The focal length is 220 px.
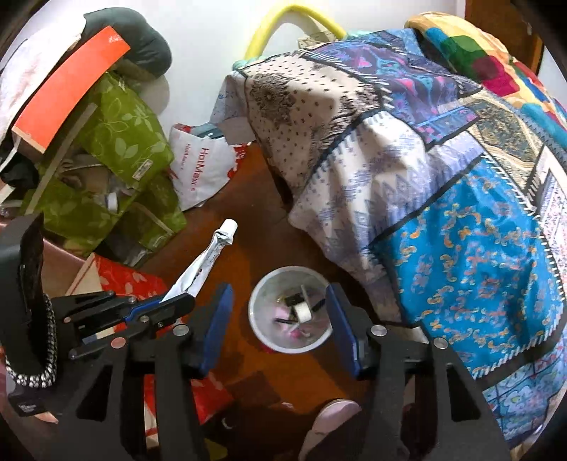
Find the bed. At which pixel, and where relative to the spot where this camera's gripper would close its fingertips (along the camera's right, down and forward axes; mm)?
(443,177), offset (169, -94, 41)

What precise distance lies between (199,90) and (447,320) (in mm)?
1042

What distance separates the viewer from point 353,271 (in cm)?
28.2

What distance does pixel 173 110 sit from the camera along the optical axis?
0.739m

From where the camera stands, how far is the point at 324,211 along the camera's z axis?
0.841 feet

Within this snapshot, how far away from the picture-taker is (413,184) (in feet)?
0.594

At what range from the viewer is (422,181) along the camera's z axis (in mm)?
180

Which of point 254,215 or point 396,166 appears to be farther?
point 254,215

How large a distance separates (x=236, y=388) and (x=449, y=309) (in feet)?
2.023

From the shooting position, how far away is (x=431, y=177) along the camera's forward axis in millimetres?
178

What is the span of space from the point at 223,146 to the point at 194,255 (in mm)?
394

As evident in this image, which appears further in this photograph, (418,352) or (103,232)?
(103,232)

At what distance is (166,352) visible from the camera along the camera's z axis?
62 millimetres

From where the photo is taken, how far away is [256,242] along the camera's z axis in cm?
69.6

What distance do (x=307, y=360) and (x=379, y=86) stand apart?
2.036 feet

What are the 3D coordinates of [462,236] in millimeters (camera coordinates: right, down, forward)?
(186, 2, 161)

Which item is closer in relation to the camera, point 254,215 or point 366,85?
point 366,85

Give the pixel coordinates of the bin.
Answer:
[289,342]

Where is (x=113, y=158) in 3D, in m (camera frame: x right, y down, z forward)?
(-0.359, -0.167, 0.361)
